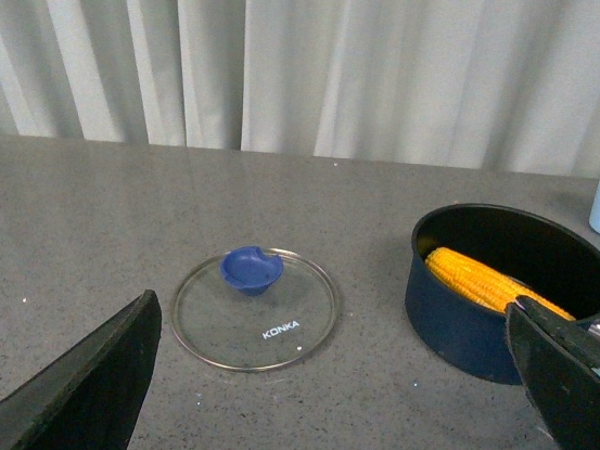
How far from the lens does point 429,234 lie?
450 millimetres

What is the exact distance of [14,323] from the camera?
1.366 feet

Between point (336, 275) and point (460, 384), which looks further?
point (336, 275)

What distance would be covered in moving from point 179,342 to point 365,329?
176 millimetres

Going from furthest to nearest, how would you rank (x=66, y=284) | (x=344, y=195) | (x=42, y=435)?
1. (x=344, y=195)
2. (x=66, y=284)
3. (x=42, y=435)

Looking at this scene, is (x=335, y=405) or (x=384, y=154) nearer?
(x=335, y=405)

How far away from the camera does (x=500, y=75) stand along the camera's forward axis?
0.637 metres

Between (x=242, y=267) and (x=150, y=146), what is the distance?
1.543 ft

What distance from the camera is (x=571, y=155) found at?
0.704m

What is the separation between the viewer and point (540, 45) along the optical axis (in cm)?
63.2

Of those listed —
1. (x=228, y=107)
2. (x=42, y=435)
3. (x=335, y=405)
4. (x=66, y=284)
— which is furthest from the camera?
(x=228, y=107)

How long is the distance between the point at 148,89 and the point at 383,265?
48.7 centimetres

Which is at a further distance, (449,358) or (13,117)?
(13,117)

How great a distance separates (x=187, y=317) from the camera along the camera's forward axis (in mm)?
427

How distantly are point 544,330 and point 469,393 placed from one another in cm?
31.8

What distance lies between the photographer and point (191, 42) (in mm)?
646

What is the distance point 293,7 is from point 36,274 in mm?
500

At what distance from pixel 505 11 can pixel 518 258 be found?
1.154ft

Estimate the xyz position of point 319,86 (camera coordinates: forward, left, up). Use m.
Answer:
(0.701, -0.032, 0.226)

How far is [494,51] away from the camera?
24.34 inches

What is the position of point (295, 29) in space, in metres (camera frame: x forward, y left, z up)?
(0.653, 0.007, 0.298)

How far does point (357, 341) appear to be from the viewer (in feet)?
1.344

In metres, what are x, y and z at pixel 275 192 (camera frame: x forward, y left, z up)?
(0.650, 0.038, 0.049)
